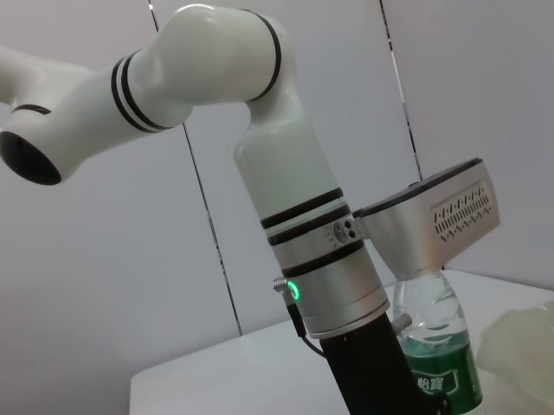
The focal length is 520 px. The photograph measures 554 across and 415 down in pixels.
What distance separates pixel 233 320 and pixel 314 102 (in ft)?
1.343

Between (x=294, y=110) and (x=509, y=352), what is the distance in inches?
12.95

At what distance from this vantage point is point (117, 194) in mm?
856

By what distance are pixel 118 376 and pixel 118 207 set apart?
0.904 feet

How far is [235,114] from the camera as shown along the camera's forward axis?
0.900 m

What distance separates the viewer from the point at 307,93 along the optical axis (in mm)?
927

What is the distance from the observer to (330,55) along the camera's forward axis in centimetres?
93.5

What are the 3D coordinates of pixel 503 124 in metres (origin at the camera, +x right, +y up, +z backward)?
(0.316, 0.121, -0.760)

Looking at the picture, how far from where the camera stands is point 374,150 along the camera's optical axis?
0.962 m

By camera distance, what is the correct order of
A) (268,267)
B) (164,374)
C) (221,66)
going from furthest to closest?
(268,267) → (164,374) → (221,66)

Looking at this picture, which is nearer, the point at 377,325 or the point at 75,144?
the point at 377,325

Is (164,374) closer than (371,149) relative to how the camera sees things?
Yes

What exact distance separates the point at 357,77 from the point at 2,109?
0.584 metres

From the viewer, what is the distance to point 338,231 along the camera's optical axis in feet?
1.152

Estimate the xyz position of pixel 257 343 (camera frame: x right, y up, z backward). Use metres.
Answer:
(-0.041, -0.216, -0.841)

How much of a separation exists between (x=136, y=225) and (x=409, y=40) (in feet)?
1.839

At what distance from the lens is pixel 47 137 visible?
398 mm

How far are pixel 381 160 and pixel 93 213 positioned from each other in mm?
509

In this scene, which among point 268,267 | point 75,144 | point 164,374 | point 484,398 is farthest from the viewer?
point 268,267

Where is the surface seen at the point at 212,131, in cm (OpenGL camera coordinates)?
(-12.0, 13.1, -89.2)

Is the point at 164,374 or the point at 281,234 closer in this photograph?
the point at 281,234

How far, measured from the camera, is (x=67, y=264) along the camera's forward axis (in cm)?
83.9

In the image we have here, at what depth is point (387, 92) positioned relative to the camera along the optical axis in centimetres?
96.3
